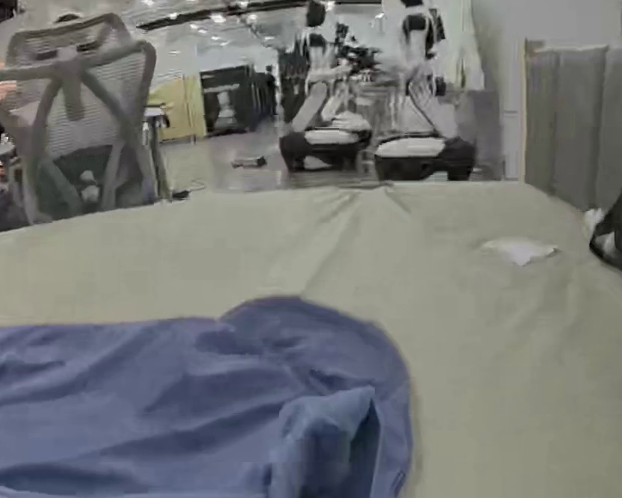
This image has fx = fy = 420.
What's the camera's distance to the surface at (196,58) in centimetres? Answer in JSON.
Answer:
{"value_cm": 690.0}
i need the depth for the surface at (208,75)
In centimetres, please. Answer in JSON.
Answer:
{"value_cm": 671.9}
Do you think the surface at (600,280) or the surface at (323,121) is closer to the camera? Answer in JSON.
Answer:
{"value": "surface at (600,280)"}
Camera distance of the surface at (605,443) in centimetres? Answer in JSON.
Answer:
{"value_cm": 25.4}
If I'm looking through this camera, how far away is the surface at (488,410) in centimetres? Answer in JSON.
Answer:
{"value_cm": 30.6}
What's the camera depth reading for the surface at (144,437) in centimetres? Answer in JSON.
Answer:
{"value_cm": 27.8}
